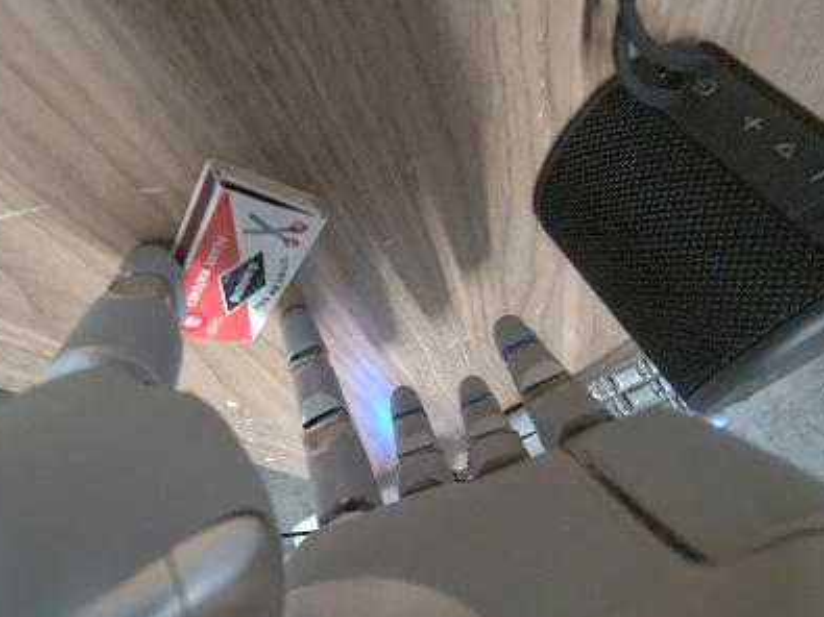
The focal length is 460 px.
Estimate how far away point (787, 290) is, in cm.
12.3
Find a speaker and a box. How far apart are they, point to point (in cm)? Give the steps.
Speaker: at (747, 236), depth ≈ 13.0 cm
Box: at (251, 226), depth ≈ 12.7 cm
Offset across the image ≈ 13.8 cm
Depth offset = 13.0 - 12.7 = 0.3 cm
Total distance = sqrt(offset across the image^2 + depth offset^2) = sqrt(13.8^2 + 0.3^2) = 13.8 cm
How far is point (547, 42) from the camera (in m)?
0.14
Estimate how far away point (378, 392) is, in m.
0.28
